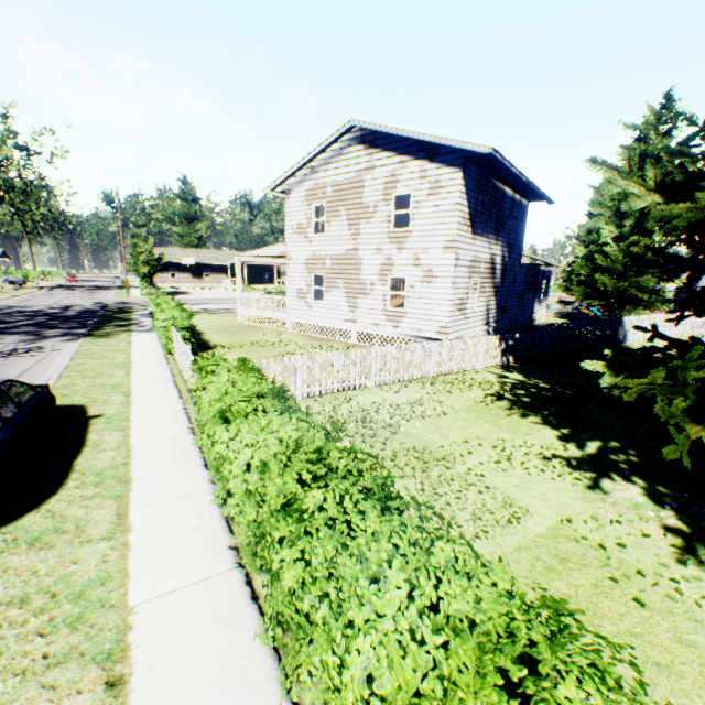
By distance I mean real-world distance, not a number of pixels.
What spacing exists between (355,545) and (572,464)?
20.9 feet

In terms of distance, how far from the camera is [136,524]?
15.8ft

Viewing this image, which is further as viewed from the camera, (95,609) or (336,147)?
(336,147)

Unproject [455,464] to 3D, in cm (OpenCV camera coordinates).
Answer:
(199, 216, 680)

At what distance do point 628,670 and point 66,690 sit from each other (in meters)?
4.96

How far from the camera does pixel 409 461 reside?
675cm

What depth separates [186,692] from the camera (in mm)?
2934

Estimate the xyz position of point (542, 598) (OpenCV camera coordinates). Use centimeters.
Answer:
(112, 145, 207)

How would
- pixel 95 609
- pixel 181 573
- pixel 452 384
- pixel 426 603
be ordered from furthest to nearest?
pixel 452 384 > pixel 181 573 > pixel 95 609 > pixel 426 603

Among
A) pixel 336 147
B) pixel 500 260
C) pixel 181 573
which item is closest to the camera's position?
pixel 181 573

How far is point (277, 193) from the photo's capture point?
20.4 metres

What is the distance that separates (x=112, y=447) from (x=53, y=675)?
4.45 m

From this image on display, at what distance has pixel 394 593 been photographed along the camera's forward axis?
191cm

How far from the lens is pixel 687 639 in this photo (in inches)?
141

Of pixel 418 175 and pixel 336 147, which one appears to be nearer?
pixel 418 175

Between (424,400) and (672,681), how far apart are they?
7161mm

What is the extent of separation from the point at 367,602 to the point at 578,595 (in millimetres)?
3595

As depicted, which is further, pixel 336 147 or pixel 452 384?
pixel 336 147

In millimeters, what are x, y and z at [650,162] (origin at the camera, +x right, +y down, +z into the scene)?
(5164, -3293, 6109)

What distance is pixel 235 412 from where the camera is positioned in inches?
173

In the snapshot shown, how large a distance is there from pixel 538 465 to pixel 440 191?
11.4 metres

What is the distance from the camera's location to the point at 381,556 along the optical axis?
1.95 m

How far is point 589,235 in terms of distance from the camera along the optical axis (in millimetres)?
43625
